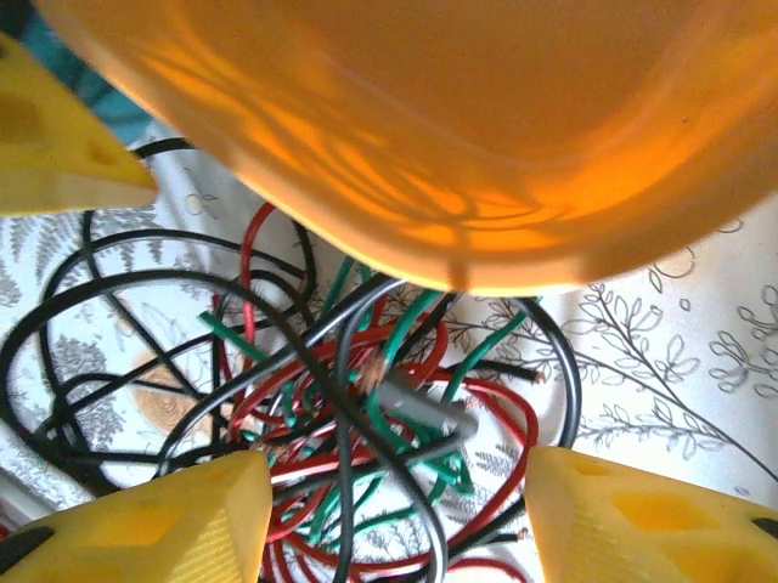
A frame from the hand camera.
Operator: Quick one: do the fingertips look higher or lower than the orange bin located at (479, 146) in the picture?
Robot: lower
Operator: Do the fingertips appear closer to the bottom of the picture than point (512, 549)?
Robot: no
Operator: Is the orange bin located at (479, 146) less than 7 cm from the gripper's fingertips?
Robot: no
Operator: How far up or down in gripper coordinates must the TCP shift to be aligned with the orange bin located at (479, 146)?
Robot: up 5.3 cm
